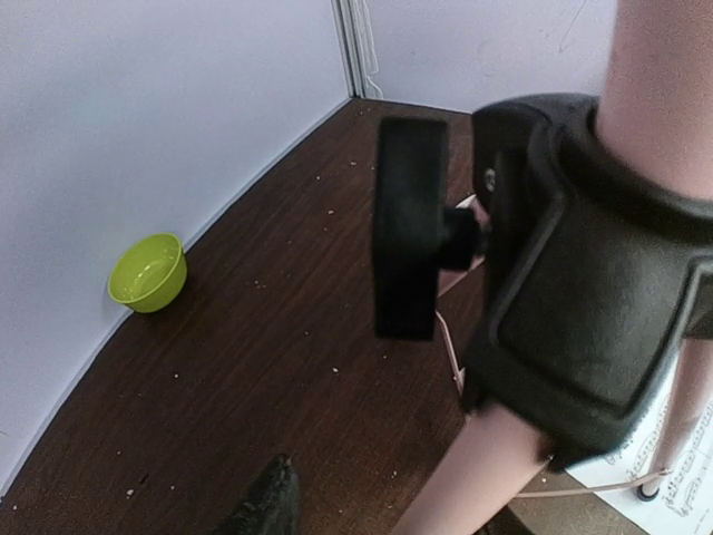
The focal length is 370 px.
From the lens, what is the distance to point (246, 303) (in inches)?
16.34

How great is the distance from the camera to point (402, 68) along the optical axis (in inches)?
26.88

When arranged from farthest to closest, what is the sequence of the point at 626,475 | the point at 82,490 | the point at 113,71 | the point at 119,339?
the point at 119,339 > the point at 113,71 > the point at 82,490 > the point at 626,475

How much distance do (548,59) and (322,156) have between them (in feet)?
1.40

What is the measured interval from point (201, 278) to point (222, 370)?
0.14m

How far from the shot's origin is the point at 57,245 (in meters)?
0.34

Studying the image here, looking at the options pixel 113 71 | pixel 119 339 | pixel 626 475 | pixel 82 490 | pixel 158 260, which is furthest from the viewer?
pixel 158 260

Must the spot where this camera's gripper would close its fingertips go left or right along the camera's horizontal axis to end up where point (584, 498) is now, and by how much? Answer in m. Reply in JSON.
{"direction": "right", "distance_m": 0.178}

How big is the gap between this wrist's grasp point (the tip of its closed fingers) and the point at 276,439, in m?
0.25

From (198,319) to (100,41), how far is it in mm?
362

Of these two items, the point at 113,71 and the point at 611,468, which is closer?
the point at 611,468

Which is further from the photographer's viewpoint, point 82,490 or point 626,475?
point 82,490

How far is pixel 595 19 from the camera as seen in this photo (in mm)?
417

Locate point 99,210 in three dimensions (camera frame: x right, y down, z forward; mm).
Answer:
(-333, -86, 384)

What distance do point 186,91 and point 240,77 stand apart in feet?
0.33

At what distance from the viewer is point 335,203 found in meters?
0.50

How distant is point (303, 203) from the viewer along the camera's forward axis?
51.2cm

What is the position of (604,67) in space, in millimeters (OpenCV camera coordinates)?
(394, -350, 466)

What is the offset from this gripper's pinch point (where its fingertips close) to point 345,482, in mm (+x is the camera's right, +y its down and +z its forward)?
(-18, 116, 188)

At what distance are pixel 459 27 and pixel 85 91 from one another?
598 mm

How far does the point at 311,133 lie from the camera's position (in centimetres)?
64.0

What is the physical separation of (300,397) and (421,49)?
25.53 inches

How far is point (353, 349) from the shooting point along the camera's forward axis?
0.36m

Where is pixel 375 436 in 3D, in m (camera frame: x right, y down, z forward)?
(0.009, 0.135, 0.303)

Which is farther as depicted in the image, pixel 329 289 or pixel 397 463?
pixel 329 289

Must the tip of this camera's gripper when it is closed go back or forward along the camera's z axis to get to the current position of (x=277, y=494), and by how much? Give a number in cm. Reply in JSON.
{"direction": "back", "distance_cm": 1.9}

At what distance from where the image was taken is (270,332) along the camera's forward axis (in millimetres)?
385
